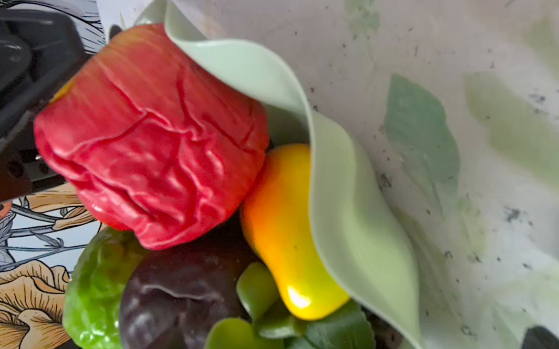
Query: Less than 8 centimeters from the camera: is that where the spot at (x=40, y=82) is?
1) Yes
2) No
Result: 2
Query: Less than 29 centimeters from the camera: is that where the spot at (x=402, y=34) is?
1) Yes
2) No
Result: 1
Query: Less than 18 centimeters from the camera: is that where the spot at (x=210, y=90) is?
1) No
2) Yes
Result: 2
